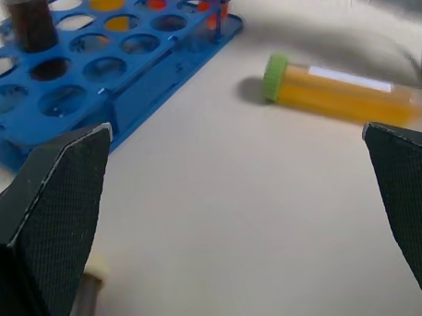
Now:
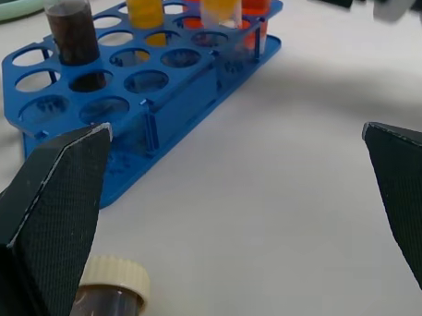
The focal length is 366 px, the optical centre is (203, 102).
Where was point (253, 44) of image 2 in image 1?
[214, 25]
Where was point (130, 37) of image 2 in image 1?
[90, 20]
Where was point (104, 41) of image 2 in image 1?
[64, 25]
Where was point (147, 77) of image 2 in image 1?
[106, 62]
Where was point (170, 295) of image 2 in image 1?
[129, 274]
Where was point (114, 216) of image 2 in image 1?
hidden
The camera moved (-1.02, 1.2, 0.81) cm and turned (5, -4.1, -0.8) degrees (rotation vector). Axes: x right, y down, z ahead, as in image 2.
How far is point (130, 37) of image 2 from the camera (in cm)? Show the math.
Match in image 1: (90, 20)
Lens distortion: small
With the camera's turn undone = (90, 20) rotated by (-5, 4.1, 0.8) degrees = (121, 53)
Disparity in y = 53 - 37 = 16 px
Pixels from centre = 53 - 102 = -49 px
Depth = (focal length * move down - pixels from centre * move ahead) / disparity = (366 * 1.2 - (-49) * 0.81) / 16 = (439.2 - (-39.69)) / 16 = 478.89 / 16 = 29.9 cm
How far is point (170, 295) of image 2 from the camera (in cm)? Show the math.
Match in image 1: (129, 274)
Lens distortion: small
With the camera's turn undone = (129, 274) rotated by (-5, 4.1, 0.8) degrees = (150, 311)
Disparity in x = 150 - 170 = -20 px
Pixels from centre = 150 - 203 = -53 px
Depth = (focal length * move right - pixels from centre * move ahead) / disparity = (366 * (-1.02) - (-53) * 0.81) / (-20) = (-373.32 - (-42.93)) / (-20) = -330.39 / (-20) = 16.5 cm
